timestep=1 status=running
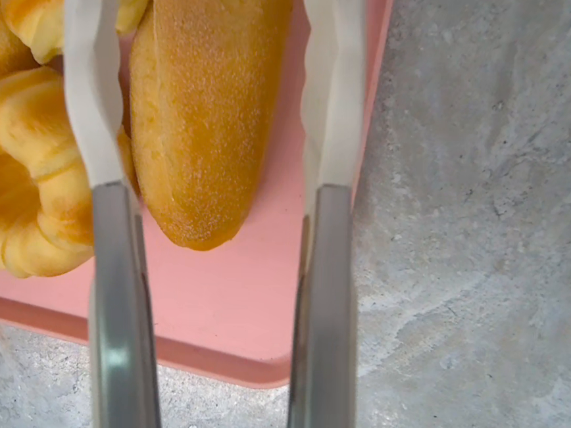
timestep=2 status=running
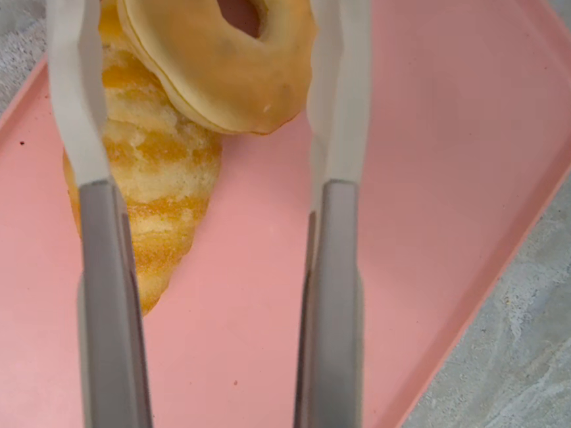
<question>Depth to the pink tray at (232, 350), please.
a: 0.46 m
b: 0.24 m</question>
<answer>b: 0.24 m</answer>
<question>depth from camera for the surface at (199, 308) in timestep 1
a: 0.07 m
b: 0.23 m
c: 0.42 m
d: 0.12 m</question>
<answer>b: 0.23 m</answer>
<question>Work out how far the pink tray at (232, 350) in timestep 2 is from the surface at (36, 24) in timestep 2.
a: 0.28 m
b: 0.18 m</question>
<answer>b: 0.18 m</answer>
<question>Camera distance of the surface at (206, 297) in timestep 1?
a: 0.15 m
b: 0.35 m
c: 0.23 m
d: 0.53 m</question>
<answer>c: 0.23 m</answer>
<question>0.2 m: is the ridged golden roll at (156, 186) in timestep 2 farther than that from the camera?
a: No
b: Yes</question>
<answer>a: No</answer>
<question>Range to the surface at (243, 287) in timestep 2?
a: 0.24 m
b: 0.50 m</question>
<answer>a: 0.24 m</answer>
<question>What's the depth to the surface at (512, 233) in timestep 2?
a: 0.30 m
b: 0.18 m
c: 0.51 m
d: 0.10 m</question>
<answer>a: 0.30 m</answer>
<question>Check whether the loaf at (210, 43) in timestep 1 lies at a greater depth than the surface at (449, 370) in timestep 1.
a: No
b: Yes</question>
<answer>a: No</answer>
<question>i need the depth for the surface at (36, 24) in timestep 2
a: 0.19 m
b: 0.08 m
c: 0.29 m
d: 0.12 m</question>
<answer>a: 0.19 m</answer>
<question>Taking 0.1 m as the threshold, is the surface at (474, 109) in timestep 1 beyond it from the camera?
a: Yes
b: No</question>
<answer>a: Yes</answer>
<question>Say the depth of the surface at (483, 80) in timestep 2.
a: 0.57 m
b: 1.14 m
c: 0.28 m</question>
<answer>c: 0.28 m</answer>
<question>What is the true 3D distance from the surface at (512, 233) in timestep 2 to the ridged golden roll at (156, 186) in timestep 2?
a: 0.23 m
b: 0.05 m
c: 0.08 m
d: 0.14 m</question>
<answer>a: 0.23 m</answer>
